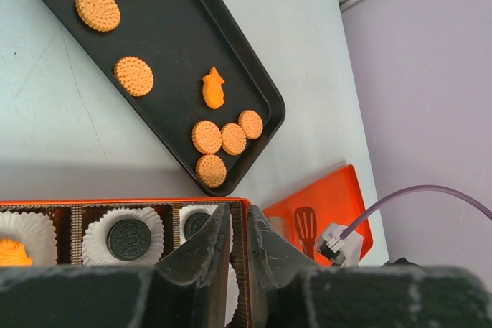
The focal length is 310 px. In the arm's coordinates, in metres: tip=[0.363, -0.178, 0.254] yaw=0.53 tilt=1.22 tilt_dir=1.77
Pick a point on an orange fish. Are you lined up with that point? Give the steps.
Orange fish: pixel (213, 92)
Going straight down, the gripper lands at: (96, 224)
Offset right in the picture ≈ 0.145 m
Offset up in the picture ≈ 0.193 m
Picture right, in the arm's axes = (cos(yaw), sin(yaw)) = (cos(0.53), sin(0.53)) = (0.863, 0.506)
Picture up, in the arm's axes = (-sin(yaw), cos(yaw)) = (-0.506, 0.863)
Move = offset right · picture right + offset up · picture up = 0.145 · (0.863, 0.506) + 0.193 · (-0.506, 0.863) = (0.027, 0.240) m
Goal = tip + move = (0.363, -0.178) + (0.027, 0.240) = (0.390, 0.062) m
Length of the move = √(0.027² + 0.240²) = 0.242 m
Lined up (within 0.02 m)? 0.242 ≥ 0.02, so no
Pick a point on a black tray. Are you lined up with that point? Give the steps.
Black tray: pixel (181, 34)
Going straight down, the gripper lands at: (96, 224)
Offset right in the picture ≈ 0.095 m
Offset up in the picture ≈ 0.273 m
Picture right, in the arm's axes = (cos(yaw), sin(yaw)) = (cos(0.53), sin(0.53)) = (0.863, 0.506)
Picture up, in the arm's axes = (-sin(yaw), cos(yaw)) = (-0.506, 0.863)
Move = offset right · picture right + offset up · picture up = 0.095 · (0.863, 0.506) + 0.273 · (-0.506, 0.863) = (-0.056, 0.284) m
Goal = tip + move = (0.363, -0.178) + (-0.056, 0.284) = (0.307, 0.106) m
Length of the move = √((-0.056)² + 0.284²) = 0.289 m
Lined up (within 0.02 m)? 0.289 ≥ 0.02, so no
